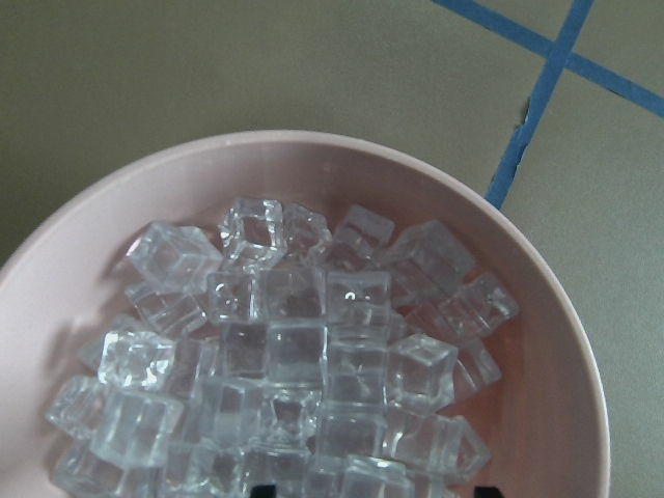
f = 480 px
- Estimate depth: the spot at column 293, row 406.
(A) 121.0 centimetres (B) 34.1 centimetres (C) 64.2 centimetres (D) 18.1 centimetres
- D
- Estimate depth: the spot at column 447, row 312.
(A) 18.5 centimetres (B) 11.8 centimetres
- A
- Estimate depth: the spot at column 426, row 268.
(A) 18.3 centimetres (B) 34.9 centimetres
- A
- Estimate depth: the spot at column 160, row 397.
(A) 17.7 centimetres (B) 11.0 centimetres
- A
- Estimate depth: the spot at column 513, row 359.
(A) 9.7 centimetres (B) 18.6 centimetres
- B
